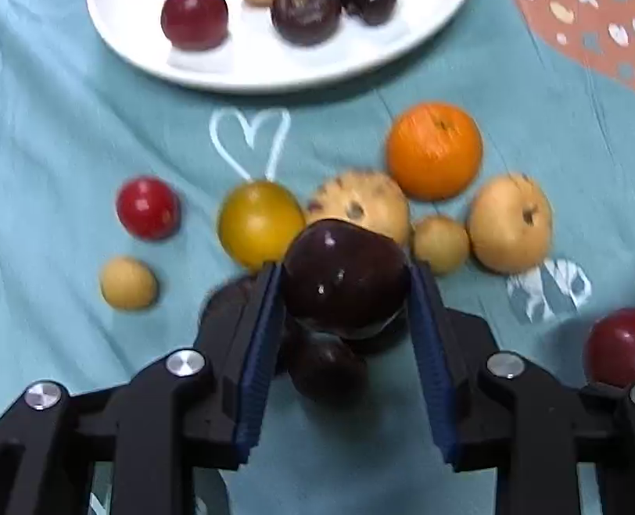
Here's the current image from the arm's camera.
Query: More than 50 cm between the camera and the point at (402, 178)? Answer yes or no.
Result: No
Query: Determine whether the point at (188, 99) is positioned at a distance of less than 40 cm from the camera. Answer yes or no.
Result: Yes
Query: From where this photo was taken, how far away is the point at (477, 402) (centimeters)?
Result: 7.7 cm
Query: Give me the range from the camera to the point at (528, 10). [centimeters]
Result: 25.5 cm
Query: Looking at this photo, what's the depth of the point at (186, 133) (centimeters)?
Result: 23.8 cm
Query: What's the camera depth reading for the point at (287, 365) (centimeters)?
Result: 19.6 cm
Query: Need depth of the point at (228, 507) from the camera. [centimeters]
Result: 18.7 cm
